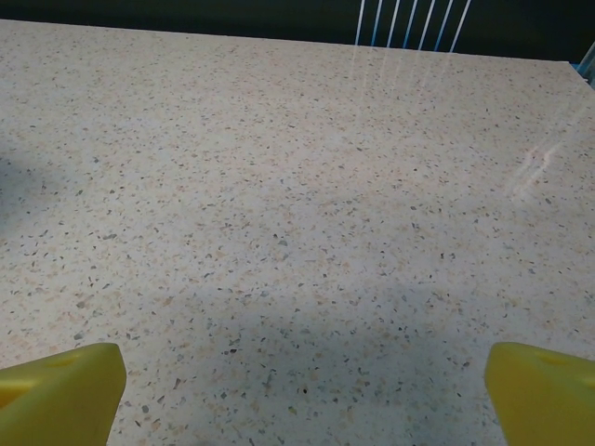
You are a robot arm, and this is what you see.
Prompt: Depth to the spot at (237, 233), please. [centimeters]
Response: 21.9

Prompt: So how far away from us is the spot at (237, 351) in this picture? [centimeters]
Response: 17.2

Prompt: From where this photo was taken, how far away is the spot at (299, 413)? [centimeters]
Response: 15.7

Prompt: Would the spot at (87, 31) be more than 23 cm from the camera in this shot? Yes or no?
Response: yes

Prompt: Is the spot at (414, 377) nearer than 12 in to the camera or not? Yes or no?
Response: yes

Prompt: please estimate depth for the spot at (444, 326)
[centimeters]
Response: 18.6

